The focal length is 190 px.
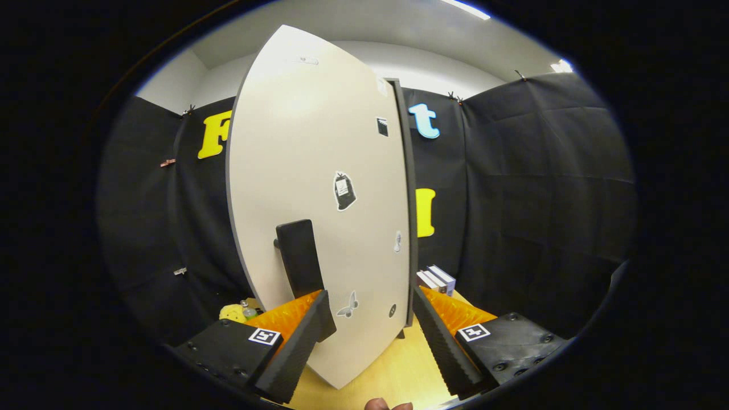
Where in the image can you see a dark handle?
(299, 257)

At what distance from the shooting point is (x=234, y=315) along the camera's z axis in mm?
459

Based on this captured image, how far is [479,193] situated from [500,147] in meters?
0.37

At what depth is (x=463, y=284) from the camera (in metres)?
1.13

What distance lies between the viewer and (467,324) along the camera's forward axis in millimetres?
76

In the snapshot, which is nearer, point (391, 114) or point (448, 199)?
point (391, 114)

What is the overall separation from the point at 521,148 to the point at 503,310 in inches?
42.87

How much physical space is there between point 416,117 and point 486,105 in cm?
48.1

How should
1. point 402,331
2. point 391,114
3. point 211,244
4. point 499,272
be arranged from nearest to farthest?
point 391,114
point 402,331
point 211,244
point 499,272

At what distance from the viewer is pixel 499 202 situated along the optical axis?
0.88 meters

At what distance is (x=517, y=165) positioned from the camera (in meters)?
0.72

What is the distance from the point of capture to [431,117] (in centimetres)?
96.2

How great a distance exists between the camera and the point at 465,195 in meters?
1.08

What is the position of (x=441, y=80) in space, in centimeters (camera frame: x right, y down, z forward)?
(53.8, -112.2, 96.5)

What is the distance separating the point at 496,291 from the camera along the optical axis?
873 mm

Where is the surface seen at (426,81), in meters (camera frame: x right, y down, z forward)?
(0.405, -1.052, 0.950)

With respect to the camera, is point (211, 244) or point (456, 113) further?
point (456, 113)

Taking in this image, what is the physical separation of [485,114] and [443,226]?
0.87 metres
